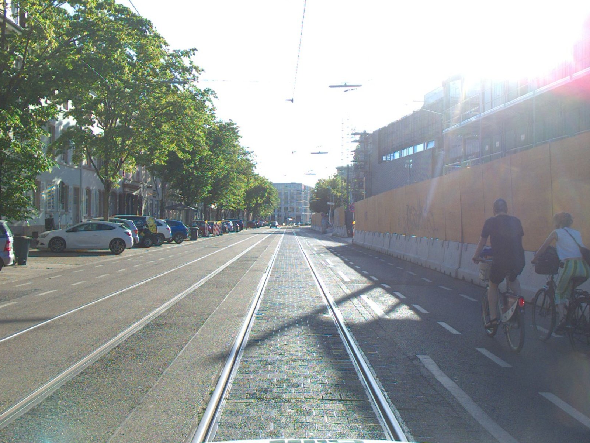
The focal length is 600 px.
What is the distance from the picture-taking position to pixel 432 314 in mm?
10260

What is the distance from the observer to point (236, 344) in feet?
24.5

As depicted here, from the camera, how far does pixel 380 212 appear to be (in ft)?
108

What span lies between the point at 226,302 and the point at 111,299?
235 centimetres

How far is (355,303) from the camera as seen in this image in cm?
1136

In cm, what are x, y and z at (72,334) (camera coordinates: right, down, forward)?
(-299, 145, 796)

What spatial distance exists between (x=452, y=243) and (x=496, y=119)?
38.5 feet

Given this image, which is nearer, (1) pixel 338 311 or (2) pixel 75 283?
(1) pixel 338 311

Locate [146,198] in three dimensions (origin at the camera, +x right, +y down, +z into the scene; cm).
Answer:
(-1477, -220, 5886)

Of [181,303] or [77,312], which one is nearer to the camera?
[77,312]

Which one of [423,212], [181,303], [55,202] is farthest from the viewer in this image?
[55,202]

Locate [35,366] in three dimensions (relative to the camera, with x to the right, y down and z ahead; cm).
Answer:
(-273, 145, 621)

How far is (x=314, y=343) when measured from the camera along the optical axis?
296 inches

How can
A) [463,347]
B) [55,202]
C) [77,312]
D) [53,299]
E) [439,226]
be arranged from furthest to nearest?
[55,202] > [439,226] > [53,299] > [77,312] > [463,347]

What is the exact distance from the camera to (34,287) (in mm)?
14363

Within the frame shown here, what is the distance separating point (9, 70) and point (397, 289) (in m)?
13.5

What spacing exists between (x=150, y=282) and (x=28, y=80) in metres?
9.82

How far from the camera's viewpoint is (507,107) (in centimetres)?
2496

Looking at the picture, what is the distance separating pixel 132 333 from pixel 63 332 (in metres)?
0.98

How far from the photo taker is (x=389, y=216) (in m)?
29.6

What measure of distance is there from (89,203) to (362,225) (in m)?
19.5

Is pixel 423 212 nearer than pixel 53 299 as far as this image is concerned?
No

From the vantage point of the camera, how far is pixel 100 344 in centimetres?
736
